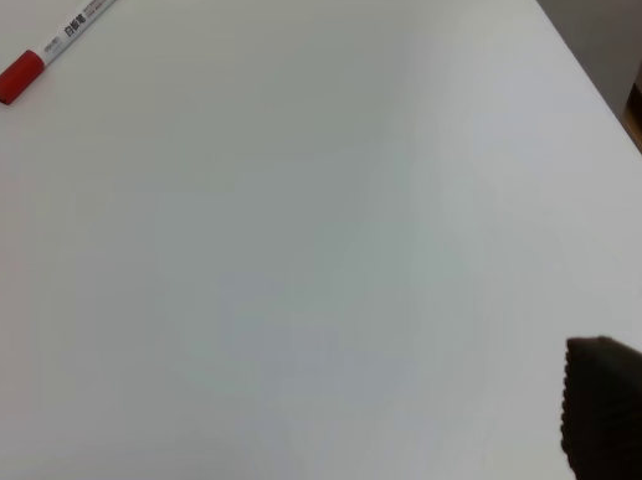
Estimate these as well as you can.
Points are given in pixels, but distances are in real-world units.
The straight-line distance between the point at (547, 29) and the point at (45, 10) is 38 centimeters.
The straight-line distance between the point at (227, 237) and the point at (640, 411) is 35 centimeters.
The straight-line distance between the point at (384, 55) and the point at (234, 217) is 17 centimeters.
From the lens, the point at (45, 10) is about 59 centimeters away.
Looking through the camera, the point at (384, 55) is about 52 centimeters away.
